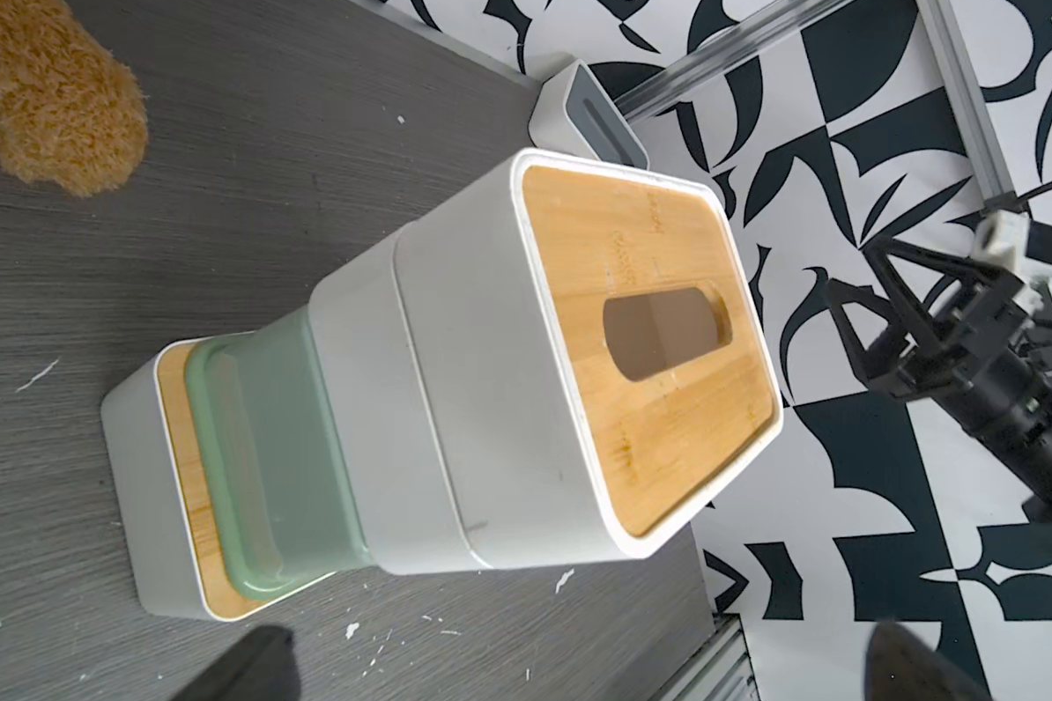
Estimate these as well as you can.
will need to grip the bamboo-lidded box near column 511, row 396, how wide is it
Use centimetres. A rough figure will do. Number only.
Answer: 11
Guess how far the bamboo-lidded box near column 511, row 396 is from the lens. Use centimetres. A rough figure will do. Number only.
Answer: 18
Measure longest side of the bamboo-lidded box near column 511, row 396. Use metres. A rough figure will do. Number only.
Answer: 0.35
